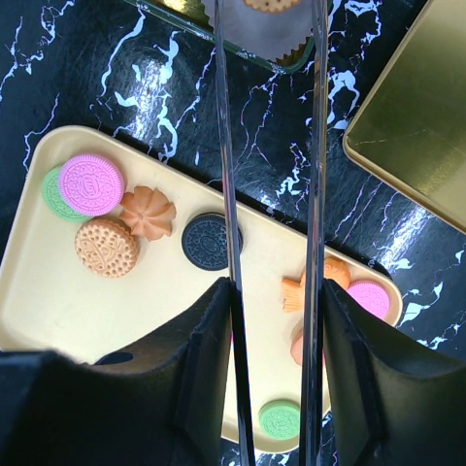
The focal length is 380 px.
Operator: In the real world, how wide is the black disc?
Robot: 0.034 meters
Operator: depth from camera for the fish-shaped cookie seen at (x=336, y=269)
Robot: Roughly 0.298 meters.
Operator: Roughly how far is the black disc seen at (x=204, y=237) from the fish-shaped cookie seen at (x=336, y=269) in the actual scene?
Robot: ~0.105 meters
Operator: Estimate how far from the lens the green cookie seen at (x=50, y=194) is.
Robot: The depth is 0.279 meters.
